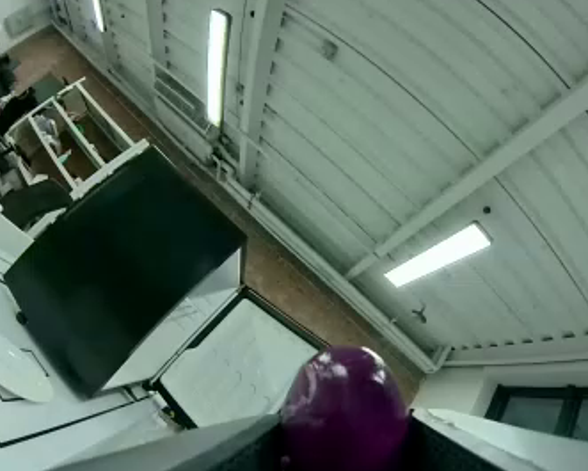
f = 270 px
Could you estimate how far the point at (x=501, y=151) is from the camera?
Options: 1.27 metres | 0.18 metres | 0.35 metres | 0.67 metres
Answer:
1.27 metres
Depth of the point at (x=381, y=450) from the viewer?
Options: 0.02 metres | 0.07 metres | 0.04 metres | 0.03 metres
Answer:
0.07 metres
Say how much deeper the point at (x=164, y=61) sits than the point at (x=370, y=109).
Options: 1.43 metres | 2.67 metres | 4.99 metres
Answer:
1.43 metres
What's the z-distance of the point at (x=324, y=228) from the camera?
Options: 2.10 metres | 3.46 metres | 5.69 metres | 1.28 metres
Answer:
3.46 metres
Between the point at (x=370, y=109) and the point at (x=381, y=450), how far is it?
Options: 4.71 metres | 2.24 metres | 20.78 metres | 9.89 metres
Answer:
2.24 metres
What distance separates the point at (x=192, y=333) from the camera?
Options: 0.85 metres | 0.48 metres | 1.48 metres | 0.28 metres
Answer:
0.85 metres
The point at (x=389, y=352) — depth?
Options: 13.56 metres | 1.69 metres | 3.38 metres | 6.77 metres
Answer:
3.38 metres
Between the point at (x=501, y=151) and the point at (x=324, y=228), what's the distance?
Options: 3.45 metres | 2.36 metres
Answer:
2.36 metres
